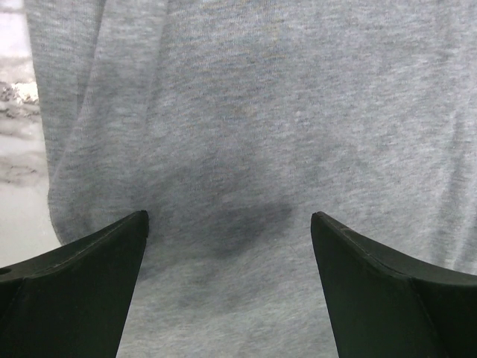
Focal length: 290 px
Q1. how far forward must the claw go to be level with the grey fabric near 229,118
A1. 3.6 centimeters.

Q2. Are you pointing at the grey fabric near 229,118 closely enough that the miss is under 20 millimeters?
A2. Nope.

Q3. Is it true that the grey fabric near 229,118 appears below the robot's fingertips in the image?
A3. Nope.

